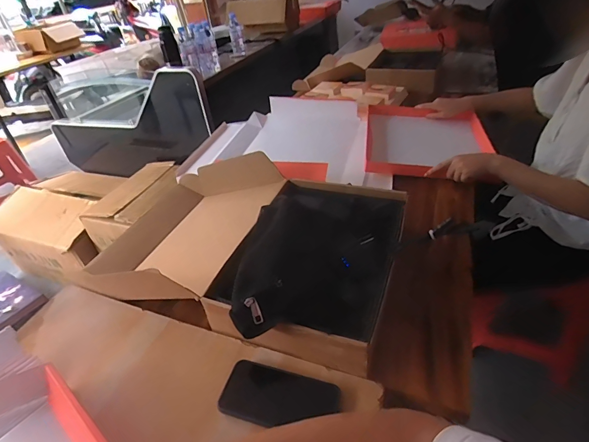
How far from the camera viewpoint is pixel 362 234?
63.0cm

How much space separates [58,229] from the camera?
1580 millimetres

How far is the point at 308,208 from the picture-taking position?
2.300 ft

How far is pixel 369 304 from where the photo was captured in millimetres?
525

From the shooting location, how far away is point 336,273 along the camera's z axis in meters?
0.57

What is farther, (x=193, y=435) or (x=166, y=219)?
(x=166, y=219)

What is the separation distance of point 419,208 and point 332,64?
125.2 centimetres

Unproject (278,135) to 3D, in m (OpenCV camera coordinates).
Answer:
(-0.056, -0.305, 1.285)

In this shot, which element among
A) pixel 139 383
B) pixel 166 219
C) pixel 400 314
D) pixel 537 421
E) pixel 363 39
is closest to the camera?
pixel 139 383

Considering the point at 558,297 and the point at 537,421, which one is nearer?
the point at 558,297

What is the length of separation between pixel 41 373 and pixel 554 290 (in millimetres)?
1289

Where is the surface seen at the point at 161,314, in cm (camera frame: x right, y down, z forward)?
(-22.7, 16.1, 61.9)

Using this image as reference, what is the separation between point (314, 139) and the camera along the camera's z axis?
4.109ft

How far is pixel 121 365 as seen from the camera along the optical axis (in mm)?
534

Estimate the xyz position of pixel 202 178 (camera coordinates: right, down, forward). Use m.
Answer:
(-0.226, -0.103, 0.882)

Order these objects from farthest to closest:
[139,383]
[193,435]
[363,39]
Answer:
[363,39] > [139,383] > [193,435]

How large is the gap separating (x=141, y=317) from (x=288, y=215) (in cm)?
30.3

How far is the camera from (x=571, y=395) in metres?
1.27

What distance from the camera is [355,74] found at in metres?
1.39

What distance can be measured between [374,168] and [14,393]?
0.81m

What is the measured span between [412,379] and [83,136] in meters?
2.22

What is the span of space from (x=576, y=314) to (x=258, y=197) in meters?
1.09

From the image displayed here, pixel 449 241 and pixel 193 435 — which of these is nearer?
pixel 193 435
